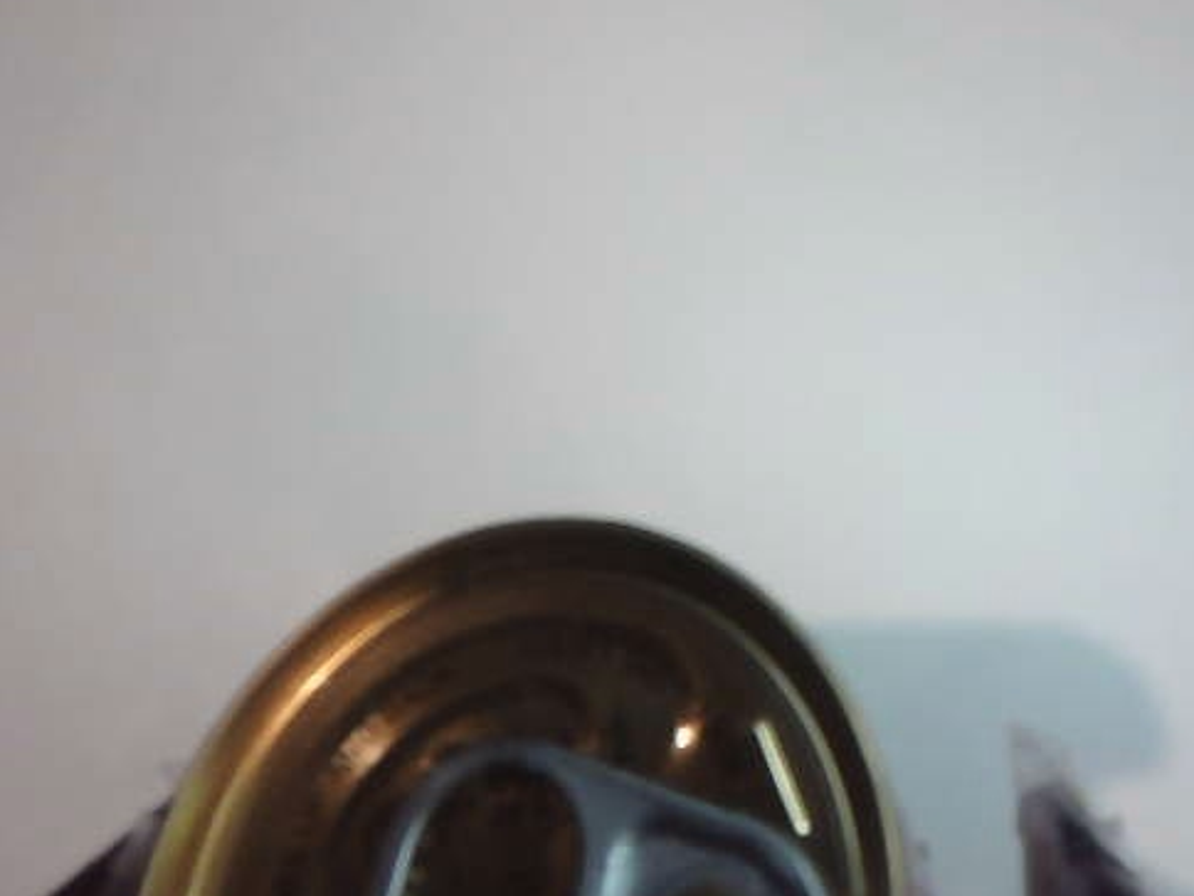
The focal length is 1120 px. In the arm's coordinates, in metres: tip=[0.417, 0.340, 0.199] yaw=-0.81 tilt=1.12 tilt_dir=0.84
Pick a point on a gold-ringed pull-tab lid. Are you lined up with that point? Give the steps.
Gold-ringed pull-tab lid: pixel (531, 768)
Spot straight below the gripper: (614, 805)
Gap right in the picture ≈ -0.001 m
Gap up in the picture ≈ -0.001 m
Picture right, in the arm's axes = (cos(yaw), sin(yaw)) = (cos(-0.81), sin(-0.81)) = (0.689, -0.724)
Picture up, in the arm's axes = (-sin(yaw), cos(yaw)) = (0.724, 0.689)
Move = gap right × picture right + gap up × picture up = -0.001 × (0.689, -0.724) + (-0.001) × (0.724, 0.689) = (-0.001, 0.000) m
New position = tip + move = (0.417, 0.340) + (-0.001, 0.000) = (0.416, 0.340) m
Length of the move = √((-0.001)² + 0.000²) = 0.001 m
Lined up (within 0.02 m)? 0.001 < 0.02, so yes
